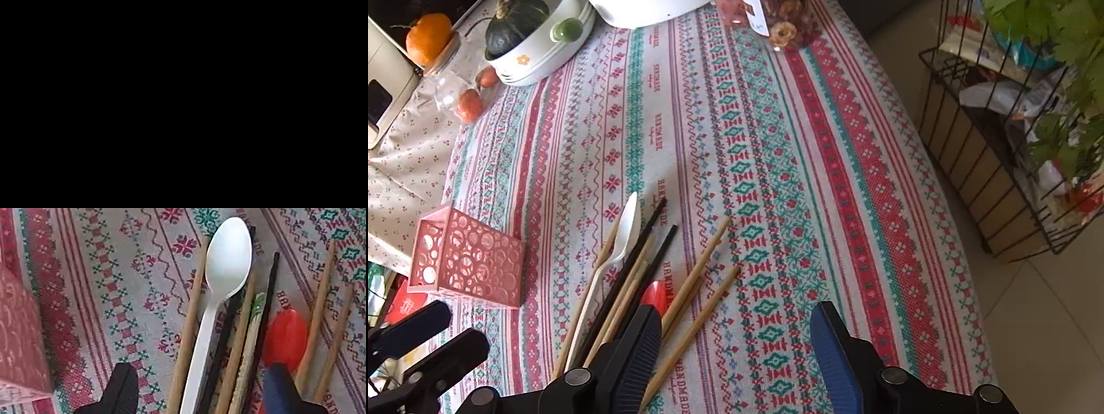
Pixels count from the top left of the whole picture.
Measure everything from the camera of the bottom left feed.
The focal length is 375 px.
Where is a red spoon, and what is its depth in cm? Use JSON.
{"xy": [285, 339], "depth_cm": 23.6}
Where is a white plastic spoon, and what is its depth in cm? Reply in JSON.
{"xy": [229, 257], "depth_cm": 25.2}
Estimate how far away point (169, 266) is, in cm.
26.2
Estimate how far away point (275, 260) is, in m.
0.26
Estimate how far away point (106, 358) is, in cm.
23.3
